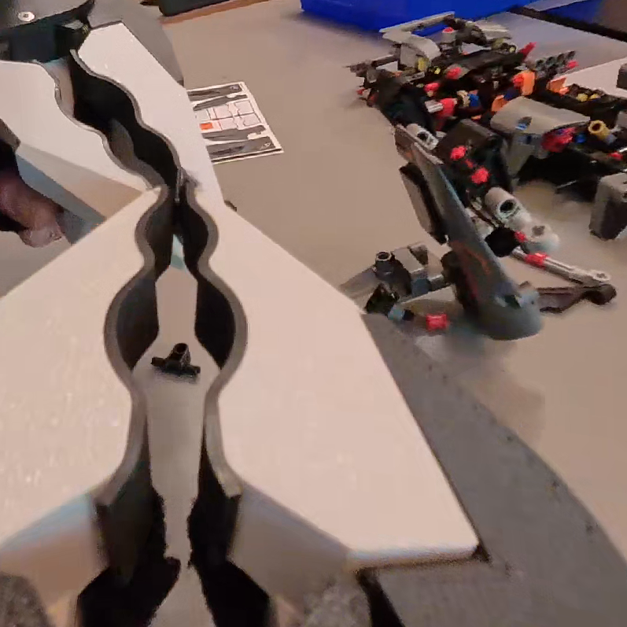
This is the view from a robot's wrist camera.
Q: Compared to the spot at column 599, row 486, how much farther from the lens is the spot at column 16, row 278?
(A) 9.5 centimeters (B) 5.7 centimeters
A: (A) 9.5 centimeters
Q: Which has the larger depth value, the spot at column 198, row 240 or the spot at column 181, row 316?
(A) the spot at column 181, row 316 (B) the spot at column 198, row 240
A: (A) the spot at column 181, row 316
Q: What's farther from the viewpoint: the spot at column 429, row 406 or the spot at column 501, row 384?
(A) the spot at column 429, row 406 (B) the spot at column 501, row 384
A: (B) the spot at column 501, row 384
